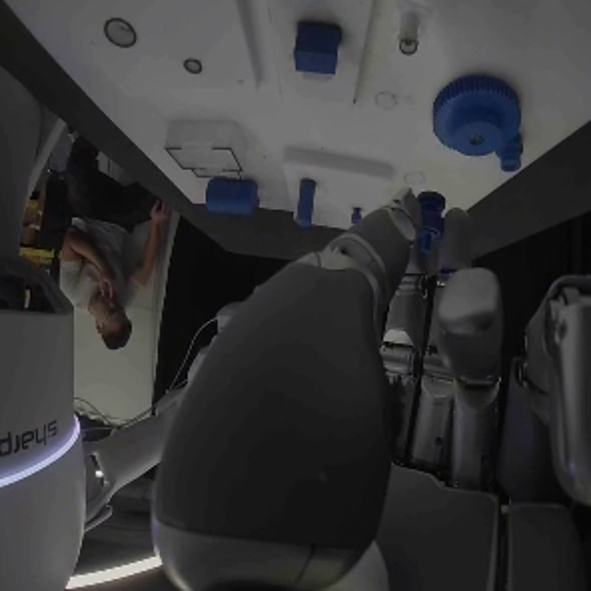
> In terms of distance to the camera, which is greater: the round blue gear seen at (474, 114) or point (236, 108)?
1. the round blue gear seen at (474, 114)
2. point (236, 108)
2
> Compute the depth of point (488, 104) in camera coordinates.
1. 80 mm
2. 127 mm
2
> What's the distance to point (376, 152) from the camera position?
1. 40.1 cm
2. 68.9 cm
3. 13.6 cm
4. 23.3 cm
4
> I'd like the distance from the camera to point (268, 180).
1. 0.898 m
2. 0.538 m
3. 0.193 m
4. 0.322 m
4
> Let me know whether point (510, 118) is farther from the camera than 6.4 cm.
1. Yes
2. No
1
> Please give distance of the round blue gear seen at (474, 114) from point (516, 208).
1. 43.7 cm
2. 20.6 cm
2
